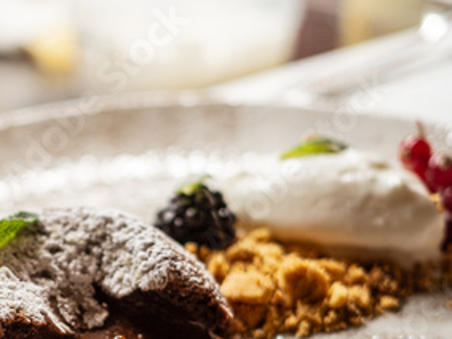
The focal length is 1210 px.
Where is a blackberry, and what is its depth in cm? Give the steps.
Pixel: (198, 218)
Edges: (163, 208), (233, 229)
Size in the image = √((233 − 163)² + (229 − 208)²) = 73 px
Actual size ≈ 2.1 cm
Distance = focal length × actual size ÷ size in the image = 1210 × 2.1 ÷ 73 = 34.8 cm
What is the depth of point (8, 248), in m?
0.30
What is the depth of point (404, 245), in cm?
33.7
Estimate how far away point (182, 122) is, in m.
0.42
